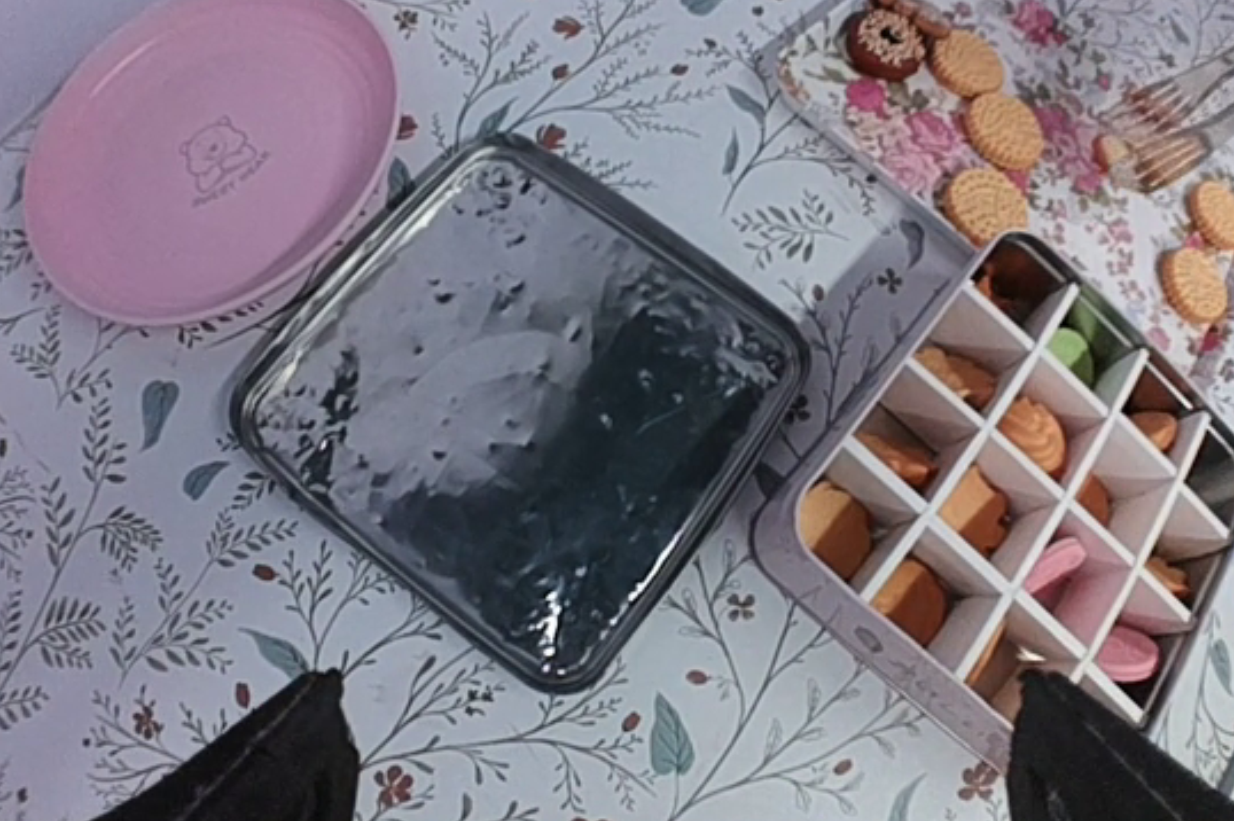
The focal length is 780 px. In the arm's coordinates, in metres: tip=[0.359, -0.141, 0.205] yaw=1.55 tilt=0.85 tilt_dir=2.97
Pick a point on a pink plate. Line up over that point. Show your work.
Pink plate: pixel (214, 145)
Going straight down, the gripper lands at: (595, 671)
Error right in the image ~ -0.198 m
Error up in the image ~ 0.222 m
Image right, in the arm's axes = (cos(yaw), sin(yaw)) = (cos(1.55), sin(1.55)) = (0.021, 1.000)
Image up, in the arm's axes = (-sin(yaw), cos(yaw)) = (-1.000, 0.021)
Move = error right * image right + error up * image up = -0.198 * (0.021, 1.000) + 0.222 * (-1.000, 0.021) = (-0.226, -0.193) m
Goal = tip + move = (0.359, -0.141) + (-0.226, -0.193) = (0.133, -0.334) m
Distance to move = sqrt((-0.226)**2 + (-0.193)**2) = 0.297 m
Lined up before the move (within 0.02 m)? 0.297 >= 0.02, so no
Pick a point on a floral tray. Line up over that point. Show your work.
Floral tray: pixel (897, 124)
Going straight down, the gripper lands at: (595, 671)
Error right in the image ~ 0.150 m
Error up in the image ~ 0.268 m
Image right, in the arm's axes = (cos(yaw), sin(yaw)) = (cos(1.55), sin(1.55)) = (0.021, 1.000)
Image up, in the arm's axes = (-sin(yaw), cos(yaw)) = (-1.000, 0.021)
Move = error right * image right + error up * image up = 0.150 * (0.021, 1.000) + 0.268 * (-1.000, 0.021) = (-0.265, 0.156) m
Goal = tip + move = (0.359, -0.141) + (-0.265, 0.156) = (0.094, 0.015) m
Distance to move = sqrt((-0.265)**2 + 0.156**2) = 0.308 m
Lined up before the move (within 0.02 m)? 0.308 >= 0.02, so no
